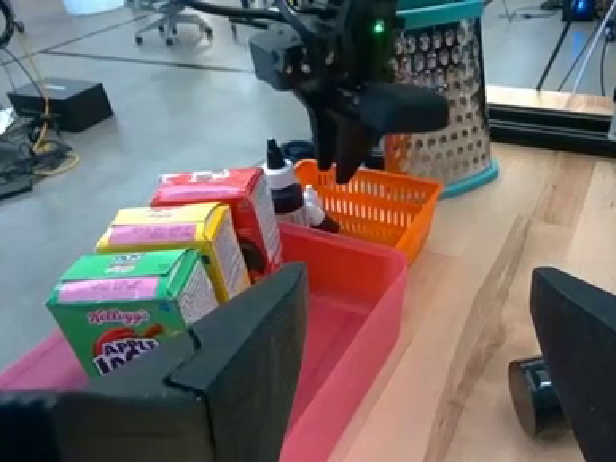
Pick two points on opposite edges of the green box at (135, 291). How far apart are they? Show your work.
True size ≈ 8.2 cm
Edge pixels: (65, 333), (198, 255)
Apparent size = sqrt((198 - 65)^2 + (333 - 255)^2) = 154 px
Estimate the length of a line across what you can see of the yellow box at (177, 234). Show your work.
True size ≈ 8.4 cm
Edge pixels: (120, 211), (244, 262)
Apparent size = sqrt((244 - 120)^2 + (262 - 211)^2) = 134 px
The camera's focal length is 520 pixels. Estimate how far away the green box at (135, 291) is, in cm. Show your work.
Depth = focal length * true size / apparent size = 520 * 8.2 / 154 = 27.7 cm
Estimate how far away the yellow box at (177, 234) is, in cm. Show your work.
Depth = focal length * true size / apparent size = 520 * 8.4 / 134 = 32.6 cm
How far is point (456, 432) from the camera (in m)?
0.319
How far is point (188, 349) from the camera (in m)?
0.068
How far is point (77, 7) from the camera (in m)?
5.032
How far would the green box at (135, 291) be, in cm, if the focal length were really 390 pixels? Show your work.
Depth = focal length * true size / apparent size = 390 * 8.2 / 154 = 20.8 cm
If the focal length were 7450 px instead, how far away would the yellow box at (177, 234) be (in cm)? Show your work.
Depth = focal length * true size / apparent size = 7450 * 8.4 / 134 = 467.0 cm
